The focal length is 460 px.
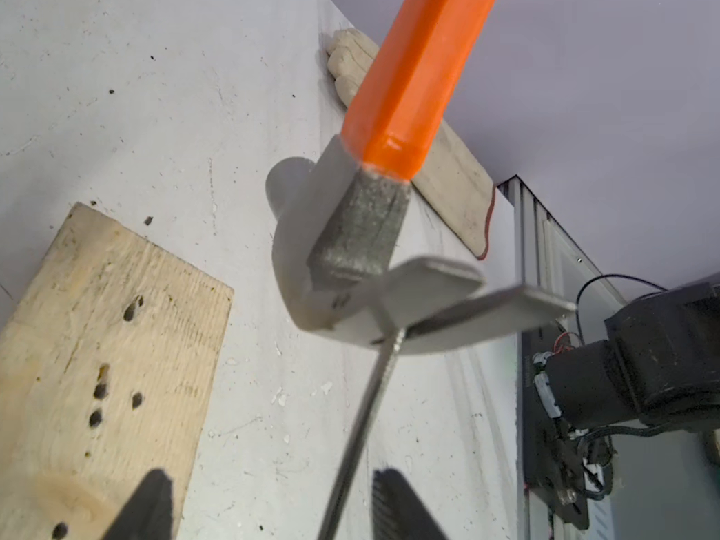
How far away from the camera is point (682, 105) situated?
0.604 metres

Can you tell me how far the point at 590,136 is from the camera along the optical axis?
2.123 ft

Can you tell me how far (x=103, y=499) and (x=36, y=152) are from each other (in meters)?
0.160

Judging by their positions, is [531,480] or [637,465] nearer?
[531,480]

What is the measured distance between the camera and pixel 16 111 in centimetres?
20.6

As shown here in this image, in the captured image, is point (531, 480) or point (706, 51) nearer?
point (531, 480)

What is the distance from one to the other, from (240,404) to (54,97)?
18.6 cm

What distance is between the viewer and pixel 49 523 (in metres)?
0.132

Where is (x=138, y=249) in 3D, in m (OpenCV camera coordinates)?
(-0.096, -0.008, 0.187)

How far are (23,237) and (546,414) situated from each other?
1.398 feet

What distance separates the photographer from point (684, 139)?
0.629 metres

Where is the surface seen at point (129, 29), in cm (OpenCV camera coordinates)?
(-15.5, -15.2, 28.2)

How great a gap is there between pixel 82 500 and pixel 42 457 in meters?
0.018

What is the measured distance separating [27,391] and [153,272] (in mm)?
65

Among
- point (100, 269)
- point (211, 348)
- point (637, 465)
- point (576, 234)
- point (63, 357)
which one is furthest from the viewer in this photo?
point (576, 234)

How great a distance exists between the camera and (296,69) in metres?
0.411

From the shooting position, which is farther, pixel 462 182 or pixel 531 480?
pixel 462 182

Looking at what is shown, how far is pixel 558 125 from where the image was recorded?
2.115 feet

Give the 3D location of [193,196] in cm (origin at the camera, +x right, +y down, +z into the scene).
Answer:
(-10.3, -4.2, 27.0)

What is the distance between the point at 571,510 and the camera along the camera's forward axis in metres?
0.422

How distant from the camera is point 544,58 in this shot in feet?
1.946

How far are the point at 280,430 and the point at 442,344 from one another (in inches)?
7.10

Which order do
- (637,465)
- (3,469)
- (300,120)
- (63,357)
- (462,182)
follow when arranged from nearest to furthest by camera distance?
(3,469), (63,357), (300,120), (462,182), (637,465)
